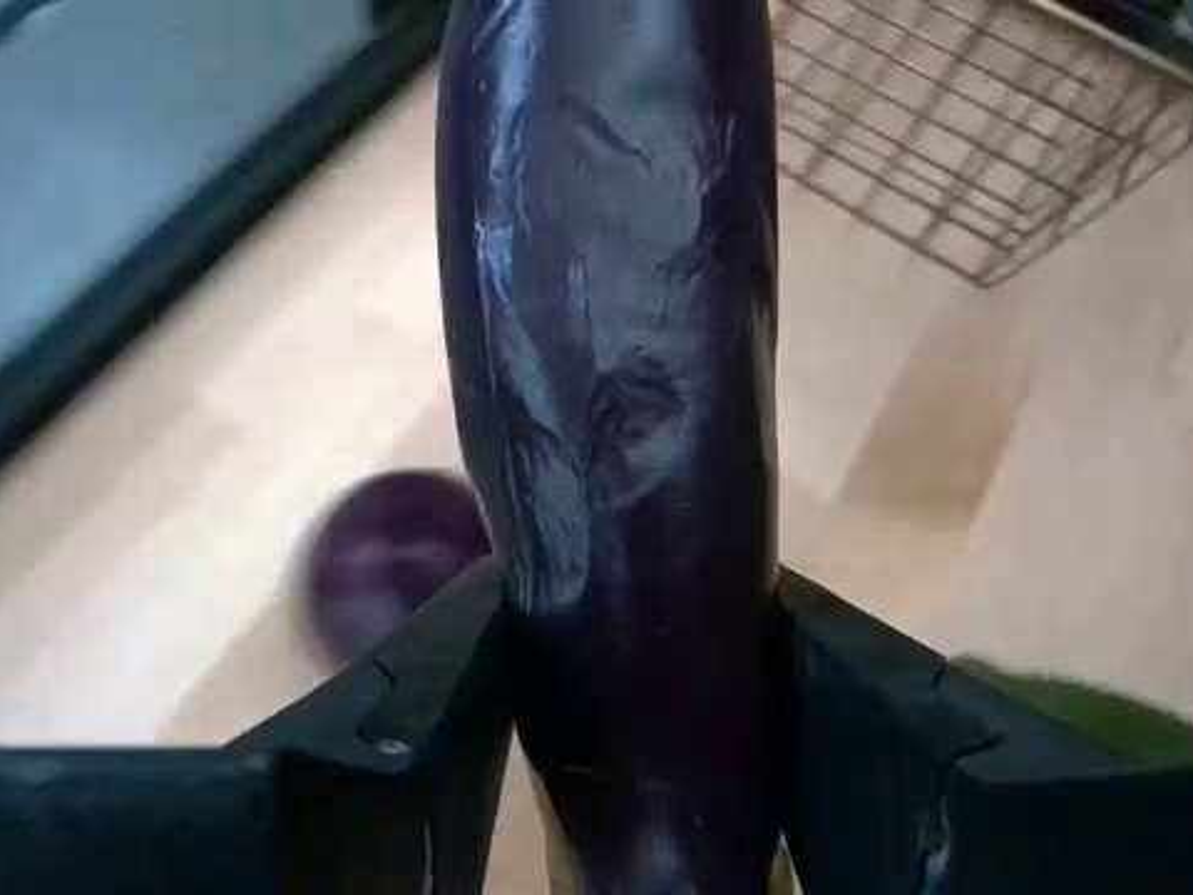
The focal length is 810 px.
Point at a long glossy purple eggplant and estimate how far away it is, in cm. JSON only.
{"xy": [605, 135], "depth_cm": 7.8}
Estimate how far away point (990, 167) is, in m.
0.37
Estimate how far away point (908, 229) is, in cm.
34.6
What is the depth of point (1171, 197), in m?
0.37
